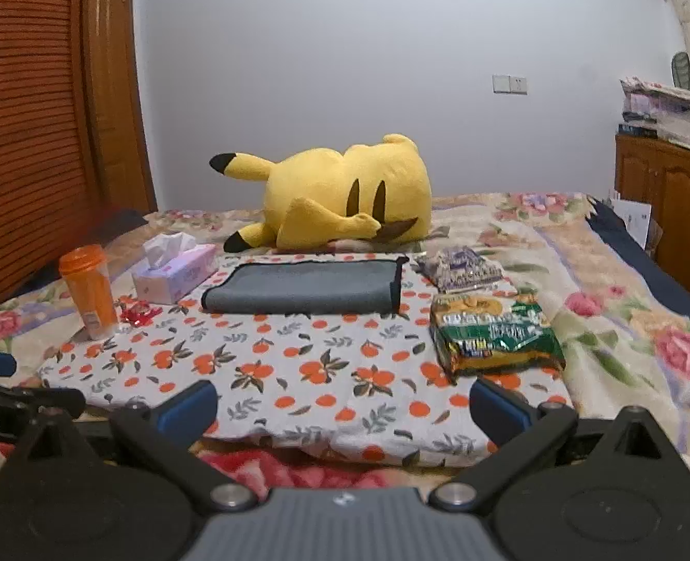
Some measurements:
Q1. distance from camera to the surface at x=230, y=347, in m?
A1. 0.481 meters.

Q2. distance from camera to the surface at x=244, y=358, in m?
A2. 0.455 meters.

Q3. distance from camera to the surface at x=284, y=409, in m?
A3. 0.362 meters.

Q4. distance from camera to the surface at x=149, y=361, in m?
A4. 0.452 meters.

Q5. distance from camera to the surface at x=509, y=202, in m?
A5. 1.046 meters.

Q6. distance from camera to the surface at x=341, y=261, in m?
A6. 0.708 meters.

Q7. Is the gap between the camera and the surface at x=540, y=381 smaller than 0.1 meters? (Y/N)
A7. N.

